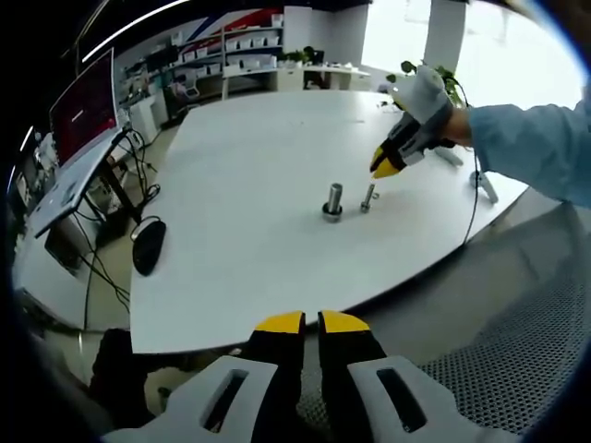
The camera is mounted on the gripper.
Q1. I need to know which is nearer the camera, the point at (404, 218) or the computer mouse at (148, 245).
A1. the computer mouse at (148, 245)

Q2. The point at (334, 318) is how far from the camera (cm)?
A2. about 9.3 centimeters

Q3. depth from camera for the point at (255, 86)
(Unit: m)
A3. about 3.725 meters

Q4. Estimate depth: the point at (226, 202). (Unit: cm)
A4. about 36.8 centimeters

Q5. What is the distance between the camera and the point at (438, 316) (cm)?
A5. about 23.4 centimeters

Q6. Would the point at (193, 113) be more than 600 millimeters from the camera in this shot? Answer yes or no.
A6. yes

